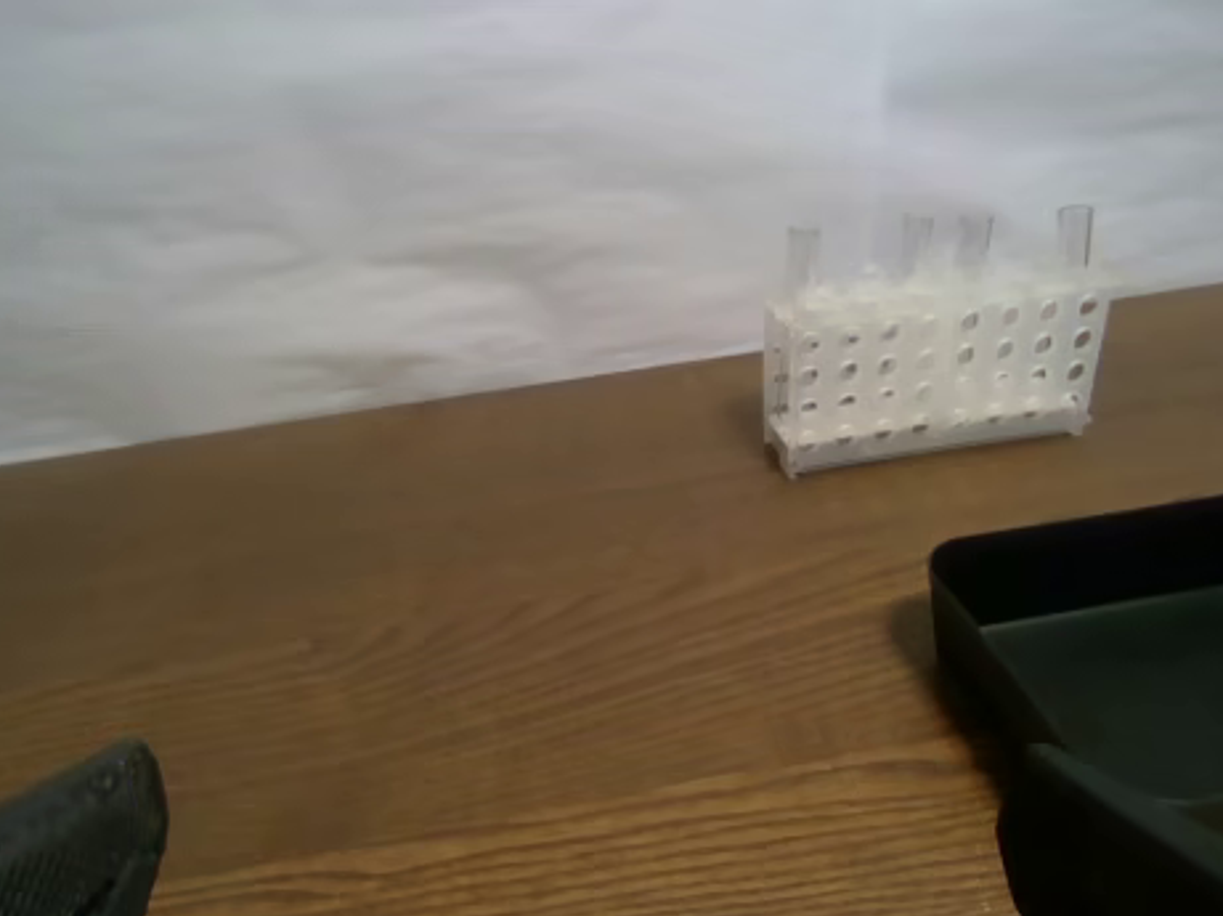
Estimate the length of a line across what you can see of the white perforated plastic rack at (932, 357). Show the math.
Actual size ~ 18.2 cm
Edge pixels: (764, 356), (1104, 316)
Size in the image = sqrt((1104 - 764)**2 + (356 - 316)**2) = 342 px
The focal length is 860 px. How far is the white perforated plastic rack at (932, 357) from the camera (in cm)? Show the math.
Depth = focal length * actual size / size in the image = 860 * 18.2 / 342 = 45.8 cm
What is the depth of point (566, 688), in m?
0.365
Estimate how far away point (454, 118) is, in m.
0.548
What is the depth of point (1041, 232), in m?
0.631
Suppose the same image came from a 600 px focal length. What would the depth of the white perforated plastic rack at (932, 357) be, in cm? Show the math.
Depth = focal length * actual size / size in the image = 600 * 18.2 / 342 = 31.9 cm
